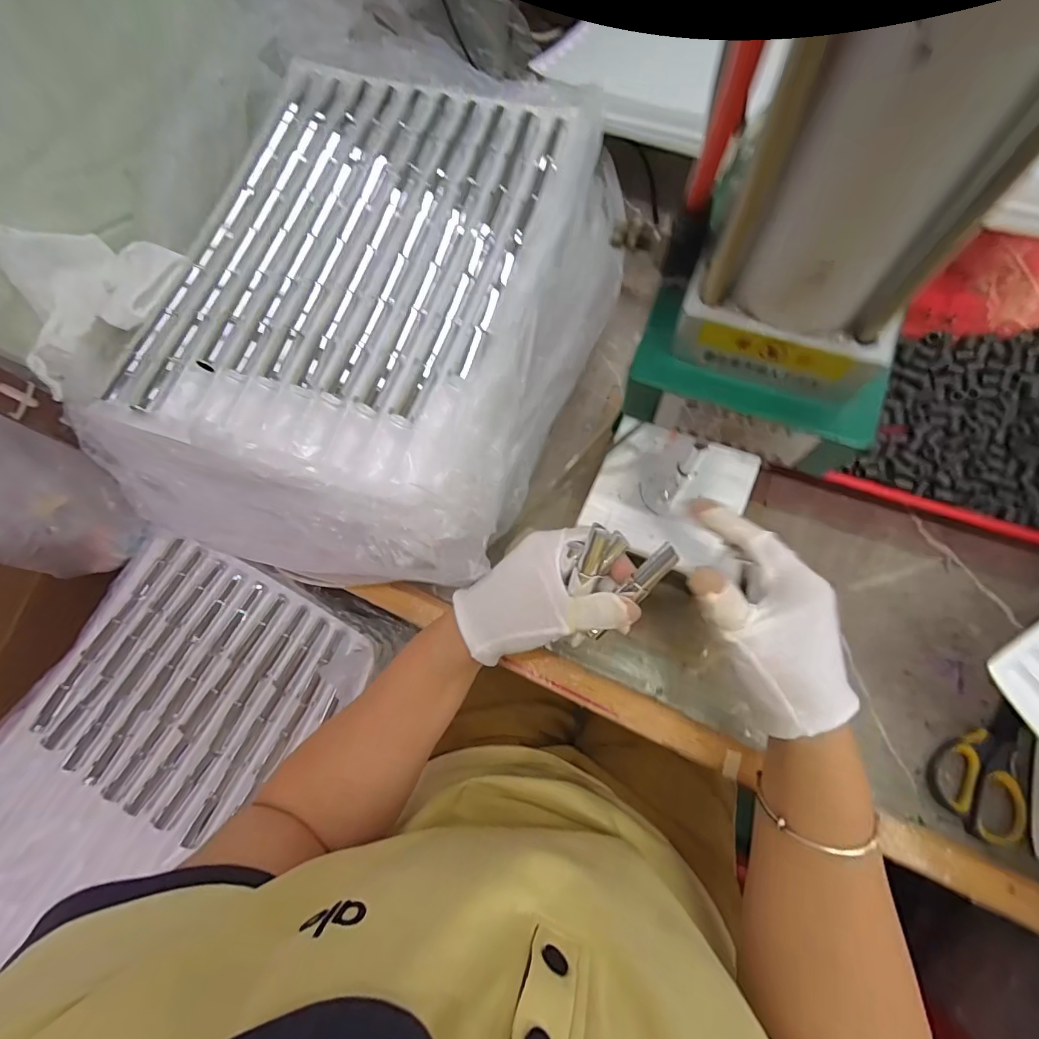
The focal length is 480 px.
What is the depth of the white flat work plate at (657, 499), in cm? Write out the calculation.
Endpoints: (577, 517), (741, 567)
True span: about 14.2 cm
Span in the image = sqrt((741 - 577)^2 + (567 - 517)^2) = 171 px
Depth = focal length * true span / span in the image = 480 * 14.2 / 171 = 39.9 cm
